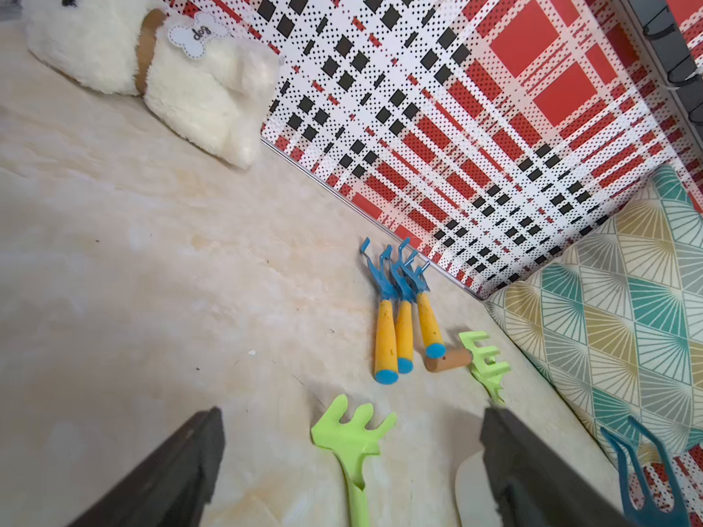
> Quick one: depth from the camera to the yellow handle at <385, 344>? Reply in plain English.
I'd say 360 mm.
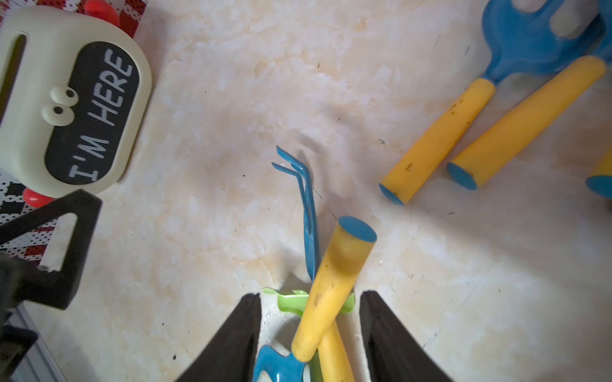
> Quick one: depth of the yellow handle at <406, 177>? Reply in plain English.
I'd say 162 mm.
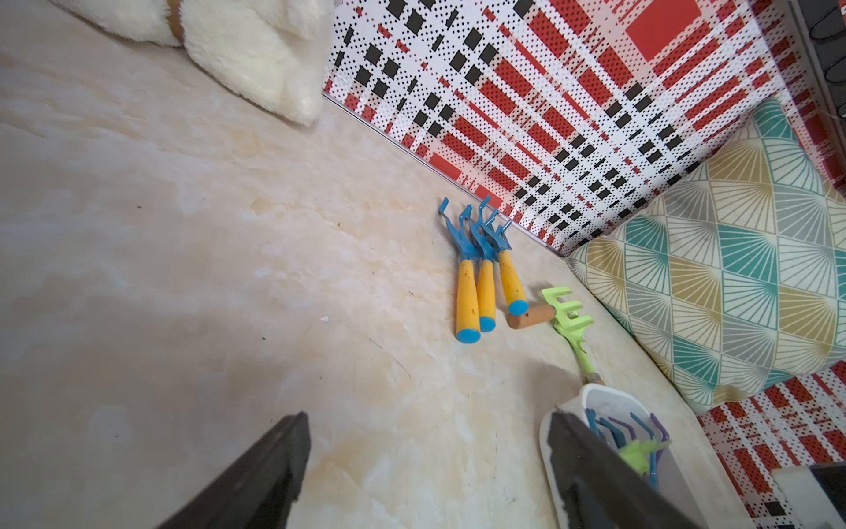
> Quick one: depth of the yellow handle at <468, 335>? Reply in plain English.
I'd say 309 mm.
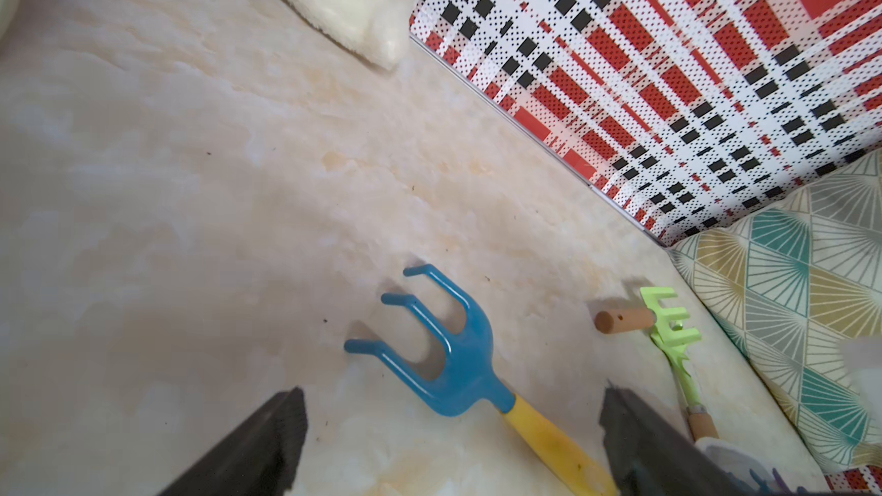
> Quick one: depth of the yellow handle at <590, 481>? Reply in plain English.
I'd say 231 mm.
